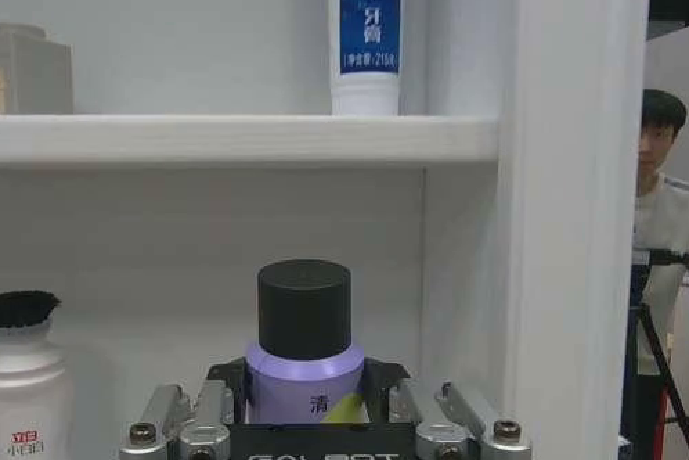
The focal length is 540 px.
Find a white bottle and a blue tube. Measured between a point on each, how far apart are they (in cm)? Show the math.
White bottle: pixel (28, 445), depth: about 23.5 cm
Blue tube: pixel (367, 10), depth: about 24.7 cm
Offset across the image: about 24.6 cm
Depth offset = 24.7 - 23.5 = 1.2 cm
Distance = sqrt(offset across the image^2 + depth offset^2) = sqrt(24.6^2 + 1.2^2) = 24.6 cm
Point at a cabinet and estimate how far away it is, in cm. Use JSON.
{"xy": [177, 139], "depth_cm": 20.4}
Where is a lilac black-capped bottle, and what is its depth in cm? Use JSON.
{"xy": [303, 351], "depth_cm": 18.1}
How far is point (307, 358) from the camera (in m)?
0.182
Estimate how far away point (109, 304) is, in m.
0.300
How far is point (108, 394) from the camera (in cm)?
30.5
